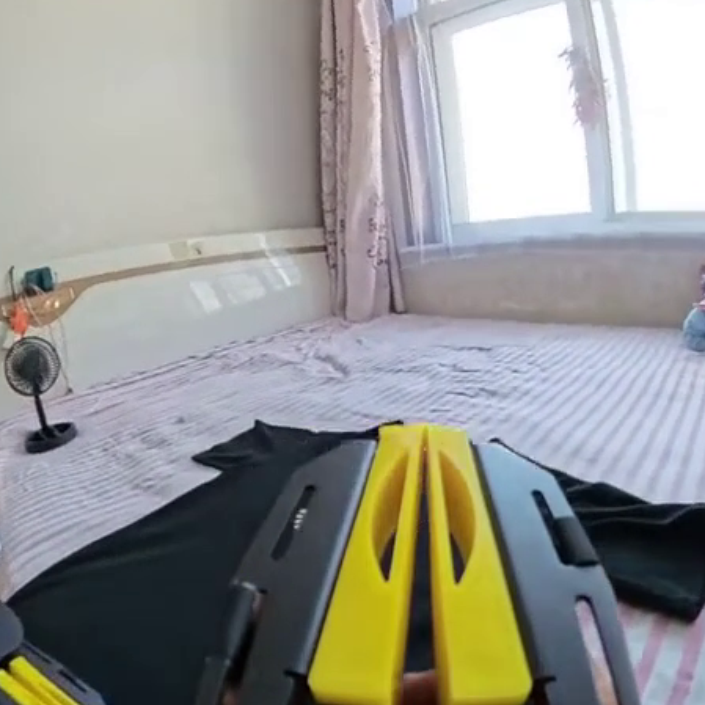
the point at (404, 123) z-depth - 222.9 cm
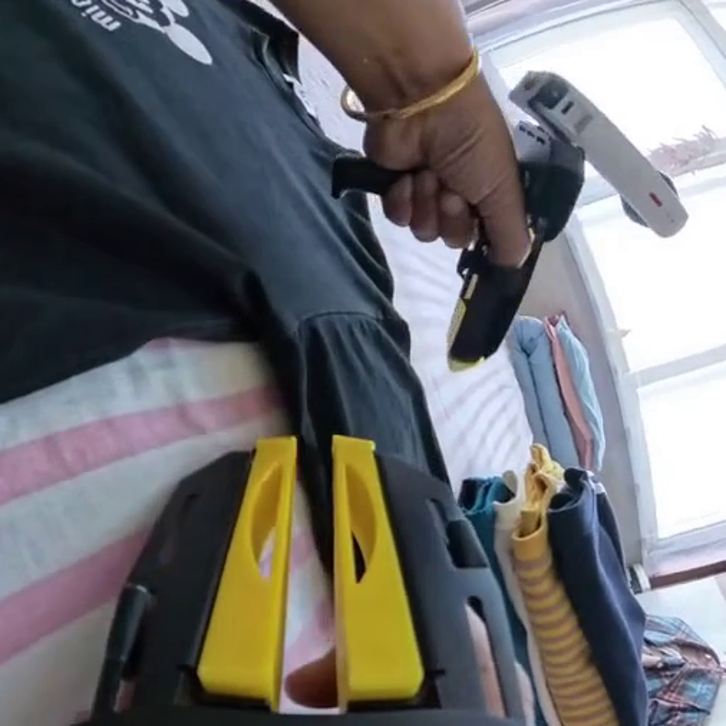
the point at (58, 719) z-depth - 4.9 cm
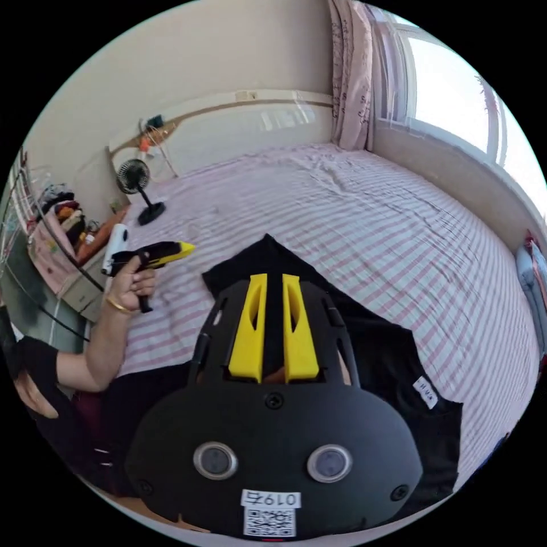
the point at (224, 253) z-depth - 40.4 cm
